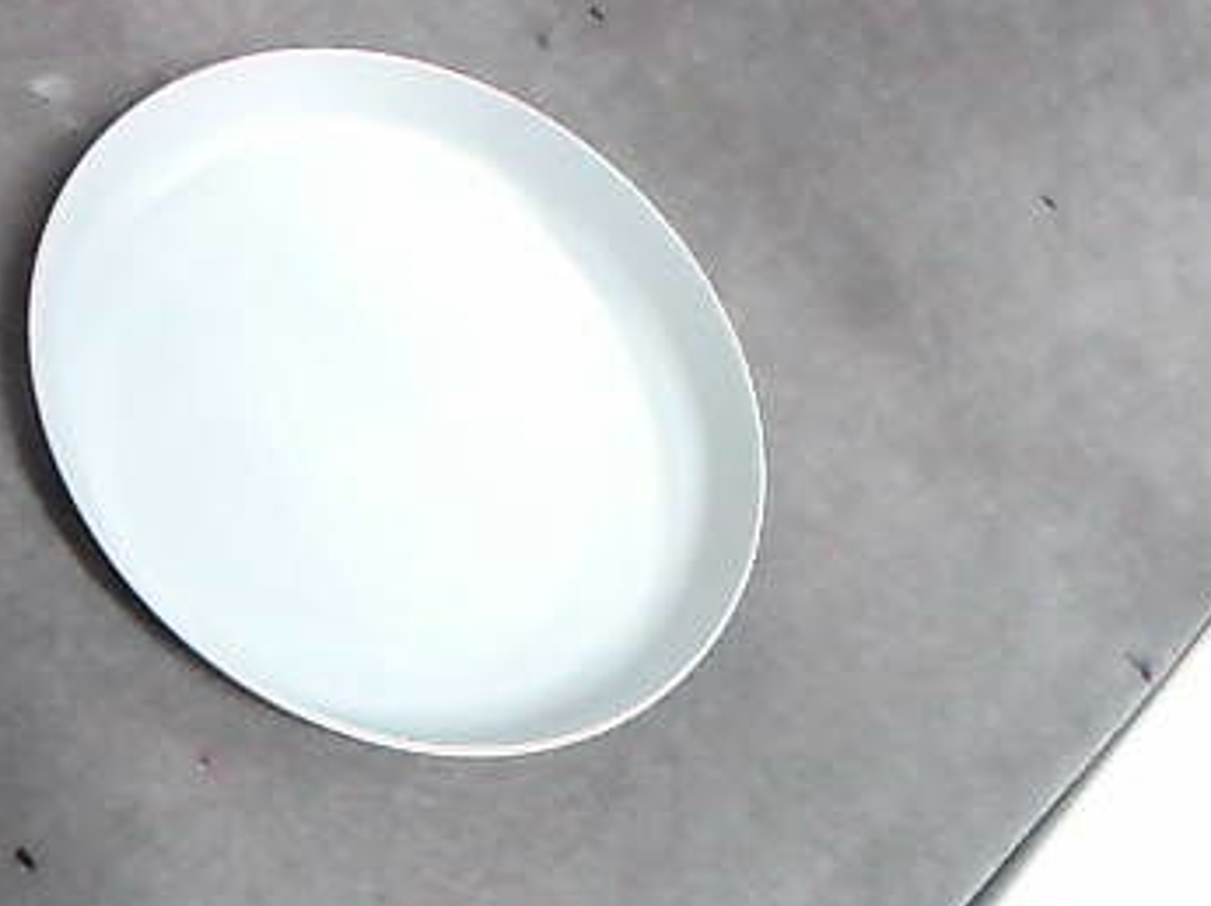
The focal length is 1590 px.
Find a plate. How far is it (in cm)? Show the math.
Location: (393, 386)
Endpoints: (118, 123), (677, 682)
Apparent size = sqrt((677 - 118)^2 + (682 - 123)^2) = 791 px
Real size: about 18.7 cm
Depth = focal length * real size / apparent size = 1590 * 18.7 / 791 = 37.6 cm
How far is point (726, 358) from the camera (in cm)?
42.1
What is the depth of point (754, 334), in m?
0.452
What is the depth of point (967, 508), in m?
0.460
